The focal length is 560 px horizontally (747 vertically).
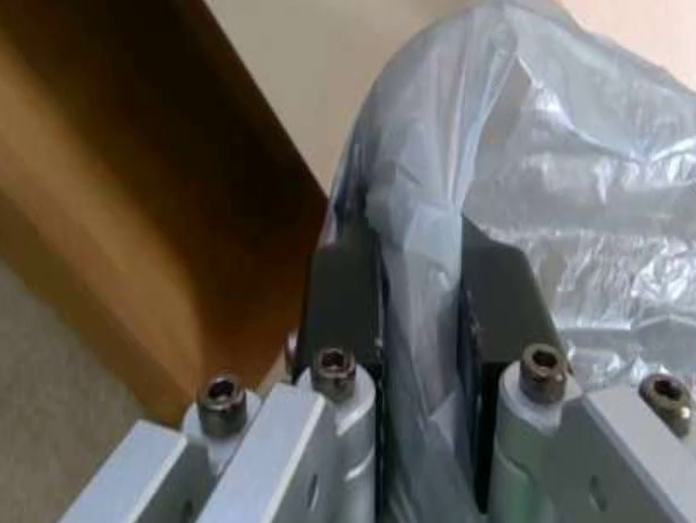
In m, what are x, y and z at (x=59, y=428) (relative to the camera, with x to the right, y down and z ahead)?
(-0.235, 0.101, 0.457)

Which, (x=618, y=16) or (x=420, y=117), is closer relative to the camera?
(x=420, y=117)

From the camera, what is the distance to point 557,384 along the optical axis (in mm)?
88

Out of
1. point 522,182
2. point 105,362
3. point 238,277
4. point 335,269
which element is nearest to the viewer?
point 335,269

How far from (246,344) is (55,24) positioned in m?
0.270

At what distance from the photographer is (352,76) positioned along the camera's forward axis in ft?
1.030

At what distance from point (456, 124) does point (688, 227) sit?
0.078 m

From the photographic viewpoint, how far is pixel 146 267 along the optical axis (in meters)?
0.489

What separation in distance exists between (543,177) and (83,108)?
1.436ft

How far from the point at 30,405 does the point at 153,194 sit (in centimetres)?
16.6

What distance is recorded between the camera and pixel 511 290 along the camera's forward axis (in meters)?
0.105

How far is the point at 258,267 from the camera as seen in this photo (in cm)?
61.0

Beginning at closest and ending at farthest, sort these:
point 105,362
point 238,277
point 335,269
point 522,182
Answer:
point 335,269, point 522,182, point 105,362, point 238,277

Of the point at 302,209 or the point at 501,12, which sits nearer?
the point at 501,12

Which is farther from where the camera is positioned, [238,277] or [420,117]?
[238,277]

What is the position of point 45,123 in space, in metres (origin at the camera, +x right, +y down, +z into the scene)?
(-0.240, -0.082, 0.436)

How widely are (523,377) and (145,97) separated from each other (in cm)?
51.8

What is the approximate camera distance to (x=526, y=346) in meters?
0.095

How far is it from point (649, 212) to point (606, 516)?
3.69 inches

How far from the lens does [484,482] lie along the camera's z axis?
101 millimetres

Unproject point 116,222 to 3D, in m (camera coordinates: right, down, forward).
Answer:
(-0.197, -0.025, 0.473)

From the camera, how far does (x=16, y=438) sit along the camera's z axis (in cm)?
42.6

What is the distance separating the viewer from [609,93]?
0.142 metres
